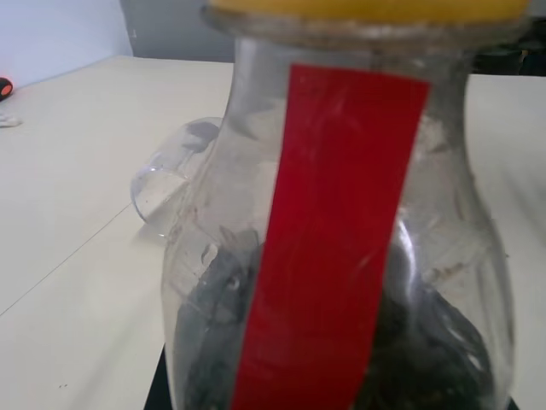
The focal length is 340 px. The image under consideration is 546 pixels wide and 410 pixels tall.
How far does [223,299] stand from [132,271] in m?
0.158

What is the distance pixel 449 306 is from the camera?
10.8 centimetres

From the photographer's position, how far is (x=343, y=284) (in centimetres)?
8.2

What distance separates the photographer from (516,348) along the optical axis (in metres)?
0.165

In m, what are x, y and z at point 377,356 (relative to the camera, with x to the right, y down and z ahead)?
(0.021, 0.029, 0.066)

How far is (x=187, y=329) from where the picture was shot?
72 mm

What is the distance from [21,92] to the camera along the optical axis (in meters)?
0.565

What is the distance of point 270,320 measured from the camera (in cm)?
7.6

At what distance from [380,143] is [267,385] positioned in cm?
10.4

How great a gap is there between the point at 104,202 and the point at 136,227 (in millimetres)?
53

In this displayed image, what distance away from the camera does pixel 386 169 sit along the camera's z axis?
0.131m

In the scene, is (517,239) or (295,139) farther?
(517,239)

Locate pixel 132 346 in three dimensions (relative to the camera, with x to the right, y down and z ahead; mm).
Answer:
(-72, 72, 174)

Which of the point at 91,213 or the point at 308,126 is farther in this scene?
the point at 91,213

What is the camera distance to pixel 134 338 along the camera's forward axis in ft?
0.584

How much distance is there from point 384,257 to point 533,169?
294mm

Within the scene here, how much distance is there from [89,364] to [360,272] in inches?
6.03

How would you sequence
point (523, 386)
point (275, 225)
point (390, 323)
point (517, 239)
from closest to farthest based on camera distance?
point (390, 323), point (275, 225), point (523, 386), point (517, 239)

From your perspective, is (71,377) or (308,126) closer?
(308,126)

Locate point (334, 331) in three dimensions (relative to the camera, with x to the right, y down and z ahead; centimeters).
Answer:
(1.3, 2.6, 7.1)

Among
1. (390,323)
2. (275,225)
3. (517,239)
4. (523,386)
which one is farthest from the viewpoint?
(517,239)

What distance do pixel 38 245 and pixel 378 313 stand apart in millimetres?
256

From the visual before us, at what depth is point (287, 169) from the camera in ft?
0.358
